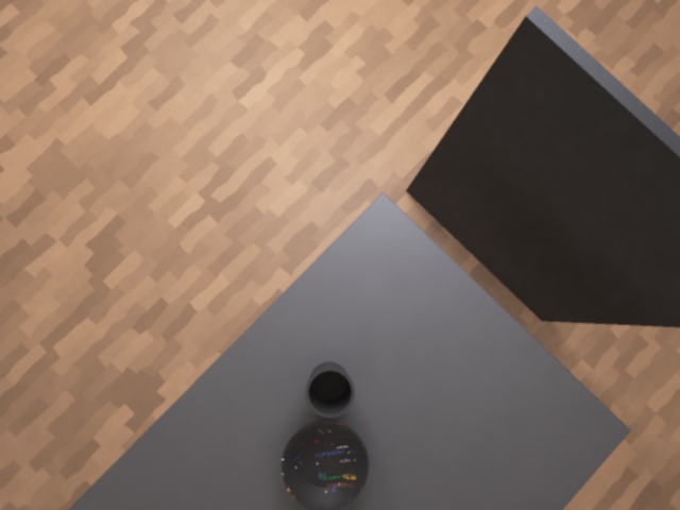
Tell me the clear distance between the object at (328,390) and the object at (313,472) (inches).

0.7 in

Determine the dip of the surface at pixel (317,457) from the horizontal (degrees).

0°

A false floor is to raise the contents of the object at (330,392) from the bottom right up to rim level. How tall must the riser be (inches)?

3.9 in

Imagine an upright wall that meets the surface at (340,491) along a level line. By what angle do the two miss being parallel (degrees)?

41°

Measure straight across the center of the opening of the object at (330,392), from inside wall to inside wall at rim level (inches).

2.3 in

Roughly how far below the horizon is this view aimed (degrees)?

84°

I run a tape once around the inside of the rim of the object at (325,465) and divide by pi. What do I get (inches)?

4.9 in

